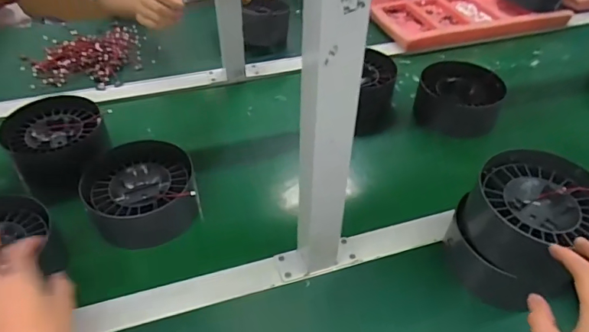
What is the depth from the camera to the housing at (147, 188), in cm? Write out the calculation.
Edges: (78, 192), (197, 192)
Actual size across the line of sight ≈ 16.2 cm
Size in pixels = 197 - 78 = 119 px
Focal length ≈ 450 px
Distance from the camera = focal length · actual size / size in pixels = 450 · 16.2 / 119 = 61.3 cm
